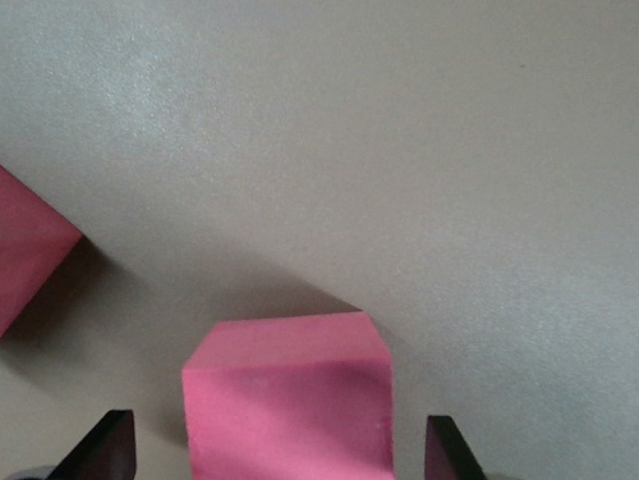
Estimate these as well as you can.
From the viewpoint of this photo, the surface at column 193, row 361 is 144 mm away.
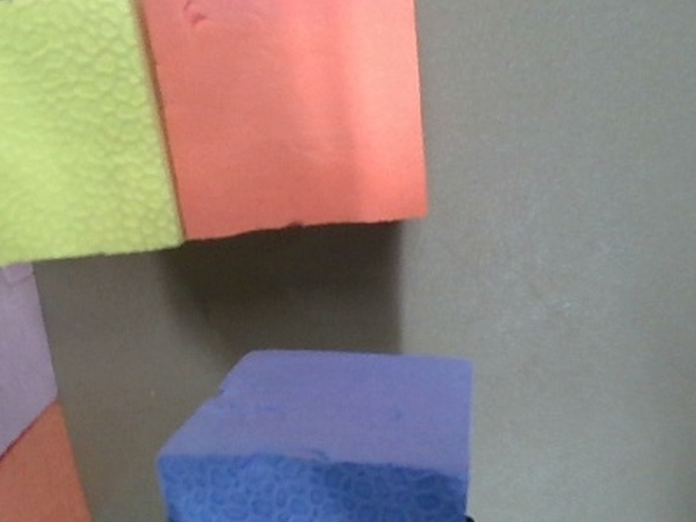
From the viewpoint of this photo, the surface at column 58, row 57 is 158 mm away.
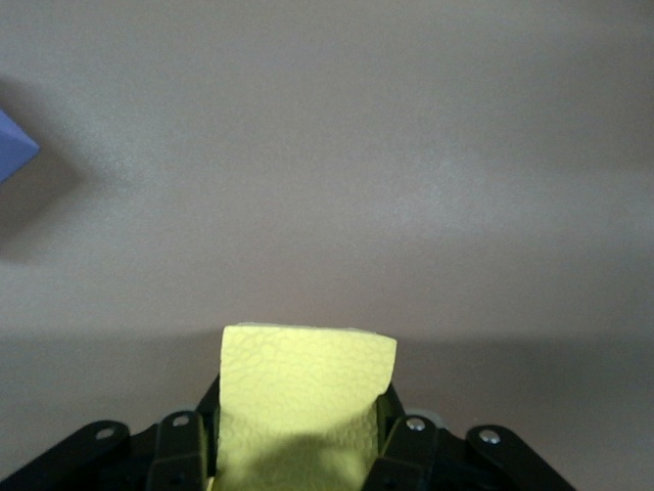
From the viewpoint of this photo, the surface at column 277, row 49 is 192 mm away.
